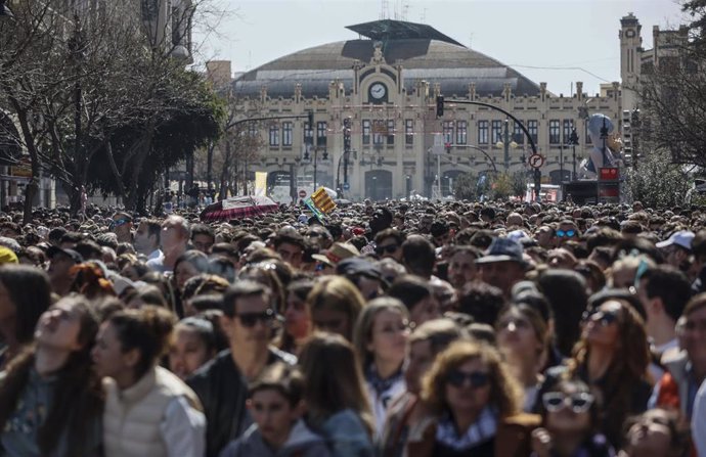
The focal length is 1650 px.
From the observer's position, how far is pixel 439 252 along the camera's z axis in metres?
16.0

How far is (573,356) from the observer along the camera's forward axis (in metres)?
7.73

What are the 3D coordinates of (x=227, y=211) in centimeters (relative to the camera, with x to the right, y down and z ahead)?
(-266, -37, 3506)

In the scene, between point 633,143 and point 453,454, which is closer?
point 453,454

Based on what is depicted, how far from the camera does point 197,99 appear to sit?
51594 mm

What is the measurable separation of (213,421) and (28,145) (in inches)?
1132

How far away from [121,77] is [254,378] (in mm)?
31782

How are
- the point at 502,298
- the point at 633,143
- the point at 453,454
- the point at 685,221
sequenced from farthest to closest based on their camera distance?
the point at 633,143
the point at 685,221
the point at 502,298
the point at 453,454

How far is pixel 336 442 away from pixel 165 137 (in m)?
50.8

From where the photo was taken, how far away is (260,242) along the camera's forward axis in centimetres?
1473

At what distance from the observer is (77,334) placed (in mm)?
7176

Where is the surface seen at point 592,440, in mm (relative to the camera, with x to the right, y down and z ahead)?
(878, 775, 6039)

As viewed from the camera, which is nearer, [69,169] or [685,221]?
[685,221]

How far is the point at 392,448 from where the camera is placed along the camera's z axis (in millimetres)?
6605

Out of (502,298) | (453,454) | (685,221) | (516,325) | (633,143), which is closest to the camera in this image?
(453,454)

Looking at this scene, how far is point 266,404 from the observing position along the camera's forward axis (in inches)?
256

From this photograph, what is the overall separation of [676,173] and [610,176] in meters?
3.12

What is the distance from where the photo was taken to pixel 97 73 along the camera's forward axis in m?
35.2

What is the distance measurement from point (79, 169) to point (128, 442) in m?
33.3

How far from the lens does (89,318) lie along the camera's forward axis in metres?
7.27

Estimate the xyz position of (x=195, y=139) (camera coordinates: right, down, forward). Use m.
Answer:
(-5.47, -3.10, 57.50)

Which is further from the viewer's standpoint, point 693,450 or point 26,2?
point 26,2

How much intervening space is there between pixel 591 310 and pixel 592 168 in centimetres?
5669
